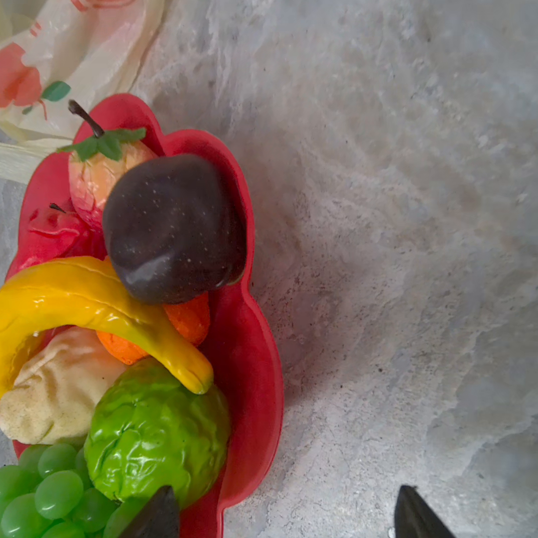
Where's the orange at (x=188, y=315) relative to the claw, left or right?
left
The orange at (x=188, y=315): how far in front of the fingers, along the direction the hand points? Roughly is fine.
4 inches
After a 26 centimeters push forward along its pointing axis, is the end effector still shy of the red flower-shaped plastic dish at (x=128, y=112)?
no
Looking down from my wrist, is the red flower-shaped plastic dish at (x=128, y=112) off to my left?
yes
